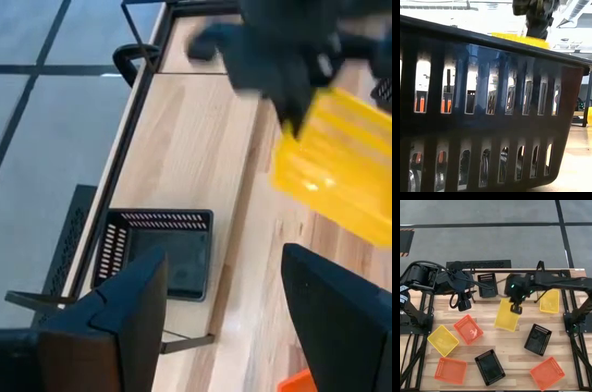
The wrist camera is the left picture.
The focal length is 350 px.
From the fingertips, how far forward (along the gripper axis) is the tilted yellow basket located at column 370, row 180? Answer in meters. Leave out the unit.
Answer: 0.262
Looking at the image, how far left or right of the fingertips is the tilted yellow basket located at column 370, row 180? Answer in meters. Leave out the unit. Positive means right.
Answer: 0.179
